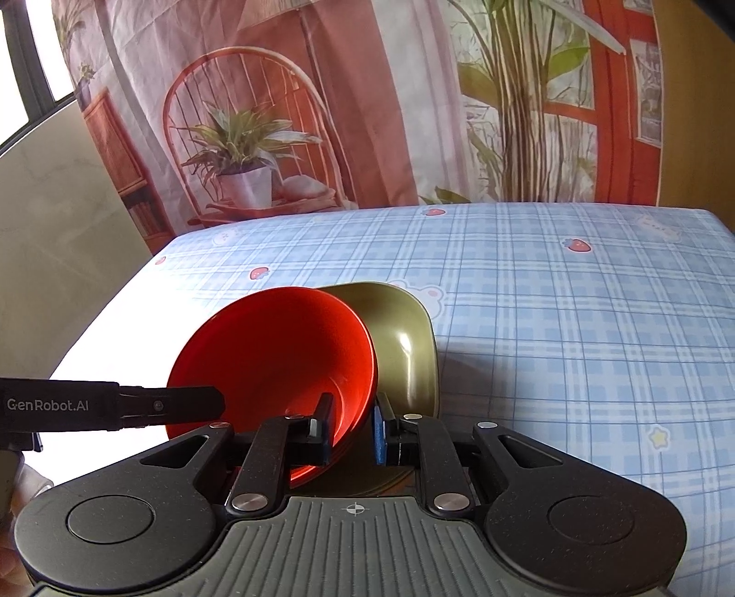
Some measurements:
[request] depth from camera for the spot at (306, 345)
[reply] ~19.4 cm
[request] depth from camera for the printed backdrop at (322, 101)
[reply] ~46.6 cm
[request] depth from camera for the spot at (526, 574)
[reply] ~3.5 cm
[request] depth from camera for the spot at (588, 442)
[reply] ~16.4 cm
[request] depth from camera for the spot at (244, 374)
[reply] ~19.5 cm
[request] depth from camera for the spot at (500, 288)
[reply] ~28.2 cm
